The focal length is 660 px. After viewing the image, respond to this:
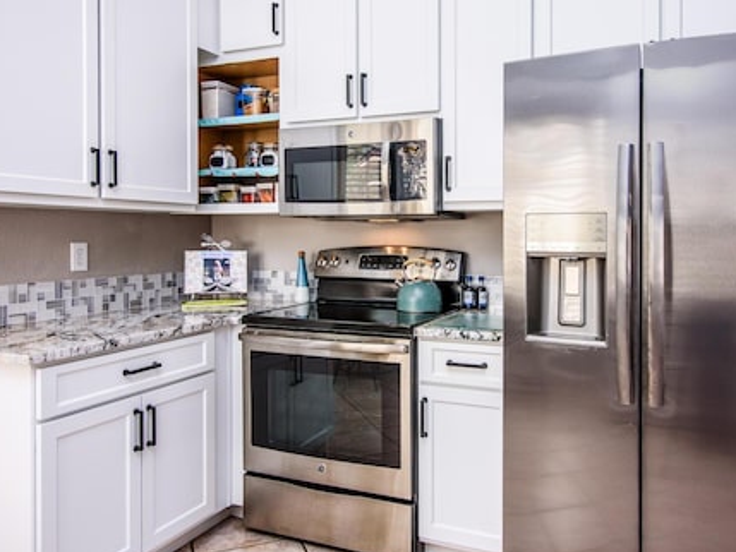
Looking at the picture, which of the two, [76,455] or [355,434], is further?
[355,434]

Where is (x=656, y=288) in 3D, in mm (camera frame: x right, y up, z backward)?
(732, -34, -1694)

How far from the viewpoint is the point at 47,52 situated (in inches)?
81.2

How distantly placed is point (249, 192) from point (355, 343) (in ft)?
3.04

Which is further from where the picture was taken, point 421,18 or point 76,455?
point 421,18

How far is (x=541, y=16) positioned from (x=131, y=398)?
186cm

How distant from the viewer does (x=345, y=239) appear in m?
3.04

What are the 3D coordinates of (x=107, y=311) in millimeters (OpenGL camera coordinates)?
(-1074, -146, -2719)

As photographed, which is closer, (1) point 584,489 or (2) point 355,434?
(1) point 584,489

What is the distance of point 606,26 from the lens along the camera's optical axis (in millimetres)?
2221

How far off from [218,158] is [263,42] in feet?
1.74

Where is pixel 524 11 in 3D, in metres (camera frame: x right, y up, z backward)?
(0.54, 0.91, -2.32)

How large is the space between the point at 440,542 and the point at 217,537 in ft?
2.87

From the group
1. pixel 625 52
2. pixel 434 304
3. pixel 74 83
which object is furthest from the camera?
pixel 434 304

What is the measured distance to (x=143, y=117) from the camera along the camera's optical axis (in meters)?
2.47

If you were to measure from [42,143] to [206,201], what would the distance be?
902 millimetres

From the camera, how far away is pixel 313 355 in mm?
2398

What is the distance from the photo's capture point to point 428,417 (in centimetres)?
227

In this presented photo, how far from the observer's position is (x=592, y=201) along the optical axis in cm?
178

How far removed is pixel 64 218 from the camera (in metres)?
2.53

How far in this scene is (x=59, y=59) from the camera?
210 cm

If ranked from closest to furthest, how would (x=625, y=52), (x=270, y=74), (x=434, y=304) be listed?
(x=625, y=52)
(x=434, y=304)
(x=270, y=74)

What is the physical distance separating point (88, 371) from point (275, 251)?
1389mm
